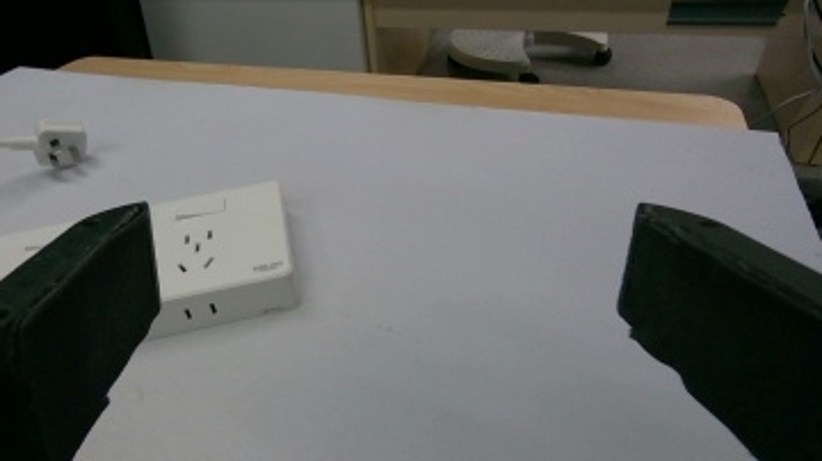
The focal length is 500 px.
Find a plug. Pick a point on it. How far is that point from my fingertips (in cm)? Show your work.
Where the fingertips would meet: at (380, 215), depth ~ 11.2 cm
Plug: at (62, 135), depth ~ 39.1 cm
Ahead = object depth - fingertip depth = 39.1 - 11.2 = 27.9 cm
Right of the fingertips ~ -23.0 cm
Down from the fingertips ~ -4.7 cm
Distance = sqrt(ahead**2 + right**2 + down**2) = sqrt(27.9**2 + (-23.0)**2 + (-4.7)**2) = 36.5 cm
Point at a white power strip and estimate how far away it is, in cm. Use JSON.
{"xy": [222, 254], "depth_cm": 25.9}
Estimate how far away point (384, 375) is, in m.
0.217
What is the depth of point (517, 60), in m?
1.751
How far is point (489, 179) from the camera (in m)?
0.326
